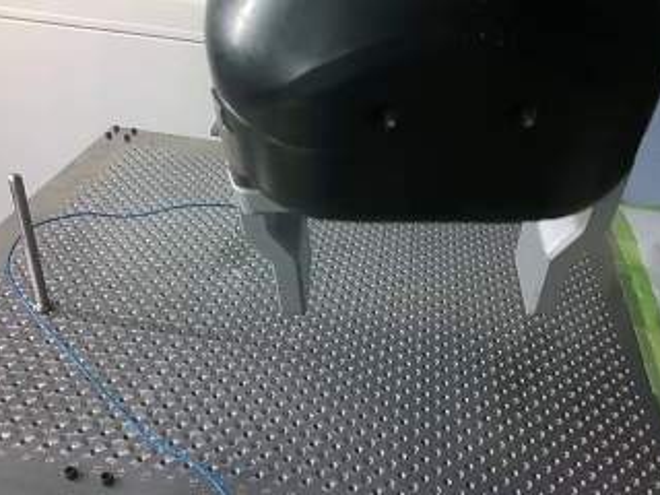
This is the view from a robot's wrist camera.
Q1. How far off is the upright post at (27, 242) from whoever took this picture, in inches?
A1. 25.2 in

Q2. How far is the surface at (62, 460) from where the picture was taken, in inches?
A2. 20.8 in

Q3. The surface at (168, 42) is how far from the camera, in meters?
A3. 1.494 m

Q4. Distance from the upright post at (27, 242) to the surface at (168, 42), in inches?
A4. 38.5 in

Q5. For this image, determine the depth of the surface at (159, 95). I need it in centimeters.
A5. 156.5 cm

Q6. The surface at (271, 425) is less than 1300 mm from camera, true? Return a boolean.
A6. true

